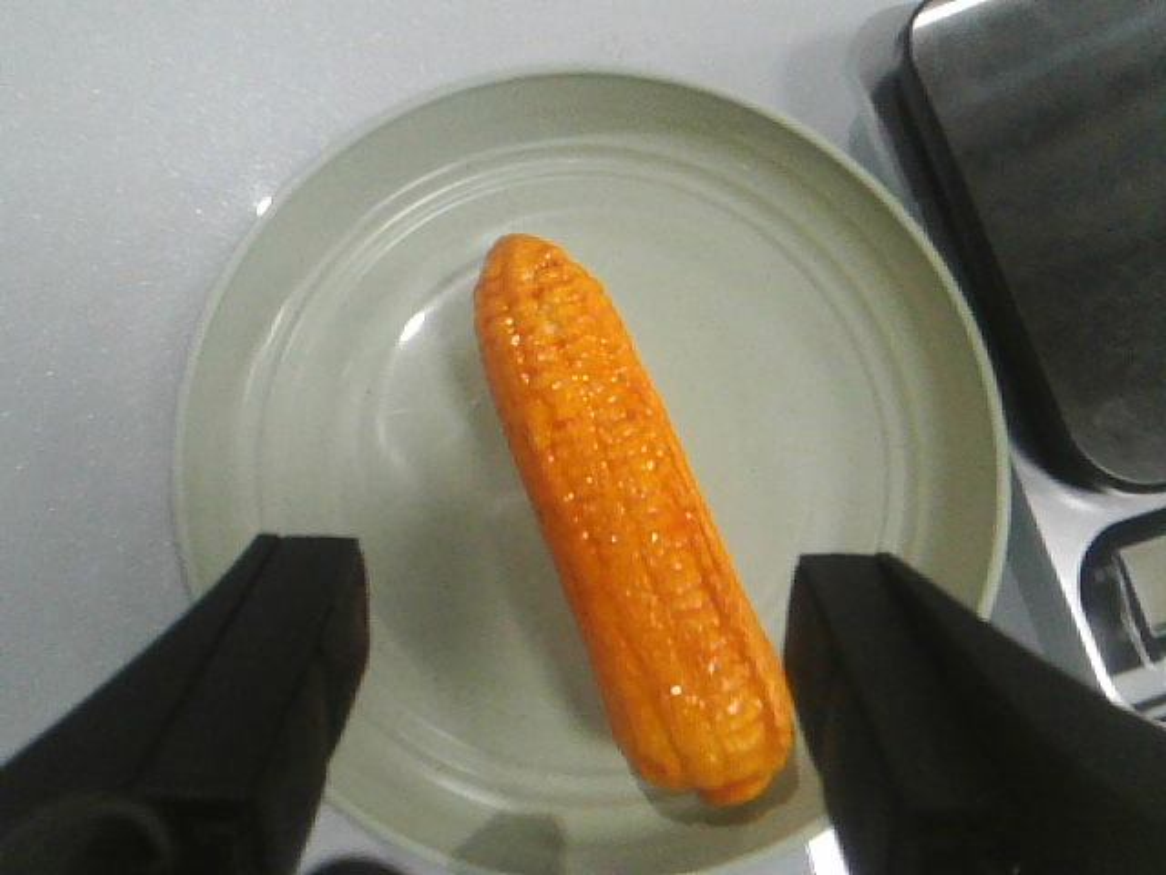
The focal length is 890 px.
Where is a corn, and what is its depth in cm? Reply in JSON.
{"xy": [689, 679], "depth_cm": 18.5}
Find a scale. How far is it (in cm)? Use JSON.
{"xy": [1017, 119], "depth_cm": 23.5}
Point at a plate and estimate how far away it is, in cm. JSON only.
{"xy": [808, 338], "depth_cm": 24.5}
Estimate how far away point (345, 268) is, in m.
0.23
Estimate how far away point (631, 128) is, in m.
0.25
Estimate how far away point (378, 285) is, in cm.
23.7
